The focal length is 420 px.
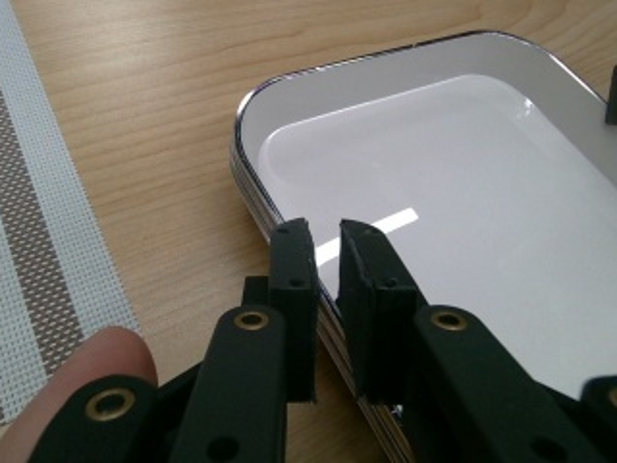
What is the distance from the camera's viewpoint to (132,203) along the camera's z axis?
141 mm

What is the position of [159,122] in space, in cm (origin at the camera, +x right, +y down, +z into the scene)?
(-5.9, -4.3, 16.3)

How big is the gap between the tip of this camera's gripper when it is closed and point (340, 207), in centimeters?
3.9

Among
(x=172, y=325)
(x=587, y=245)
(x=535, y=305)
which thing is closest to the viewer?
(x=172, y=325)

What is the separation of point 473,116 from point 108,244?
15.9 cm

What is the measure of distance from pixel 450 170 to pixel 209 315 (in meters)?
0.11

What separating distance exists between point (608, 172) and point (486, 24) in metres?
0.13

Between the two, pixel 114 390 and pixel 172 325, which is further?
pixel 172 325

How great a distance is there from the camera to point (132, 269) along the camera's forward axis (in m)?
0.13

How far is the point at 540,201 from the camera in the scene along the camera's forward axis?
176 millimetres

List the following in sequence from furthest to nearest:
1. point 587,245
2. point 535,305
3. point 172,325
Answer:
point 587,245, point 535,305, point 172,325

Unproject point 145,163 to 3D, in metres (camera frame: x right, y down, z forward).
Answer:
(-0.060, -0.025, 0.151)

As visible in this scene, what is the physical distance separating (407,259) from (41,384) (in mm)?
115

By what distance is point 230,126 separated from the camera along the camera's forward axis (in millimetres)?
170

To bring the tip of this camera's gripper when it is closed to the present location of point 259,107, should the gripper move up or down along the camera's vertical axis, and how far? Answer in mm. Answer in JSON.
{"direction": "up", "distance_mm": 49}

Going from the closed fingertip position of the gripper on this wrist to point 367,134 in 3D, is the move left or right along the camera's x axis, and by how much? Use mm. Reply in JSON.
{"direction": "right", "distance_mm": 20}

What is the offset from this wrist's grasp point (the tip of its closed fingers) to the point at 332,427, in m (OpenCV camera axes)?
(0.003, 0.048, 0.006)

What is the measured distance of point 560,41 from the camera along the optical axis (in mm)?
276

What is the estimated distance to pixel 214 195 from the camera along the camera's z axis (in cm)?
15.1

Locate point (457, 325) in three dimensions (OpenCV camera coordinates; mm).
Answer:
(24, 15, 68)

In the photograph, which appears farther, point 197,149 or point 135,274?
point 197,149

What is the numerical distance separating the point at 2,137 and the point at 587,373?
21.1 cm

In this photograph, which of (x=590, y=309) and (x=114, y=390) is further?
(x=590, y=309)

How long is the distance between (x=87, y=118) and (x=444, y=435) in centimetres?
15.8

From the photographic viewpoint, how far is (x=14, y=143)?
142mm

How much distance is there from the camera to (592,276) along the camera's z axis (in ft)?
0.53

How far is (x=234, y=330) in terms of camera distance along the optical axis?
66 mm
